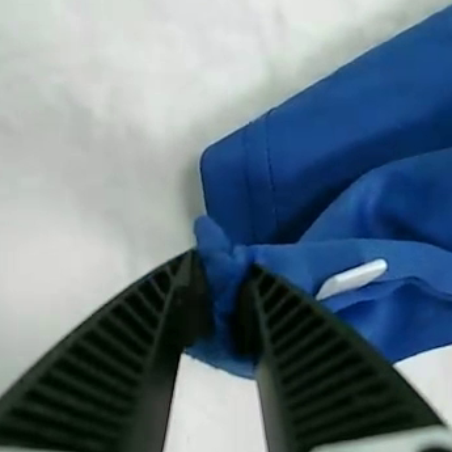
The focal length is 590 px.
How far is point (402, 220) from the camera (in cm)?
15.9
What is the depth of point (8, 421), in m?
0.083
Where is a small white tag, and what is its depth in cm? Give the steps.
Location: (351, 279)
Edge pixels: (319, 292), (387, 265)
Size in the image = sqrt((387 - 319)^2 + (292 - 265)^2) = 73 px
Physical size: about 1.8 cm
Depth = focal length * physical size / size in the image = 590 * 1.8 / 73 = 14.5 cm
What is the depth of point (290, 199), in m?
0.171
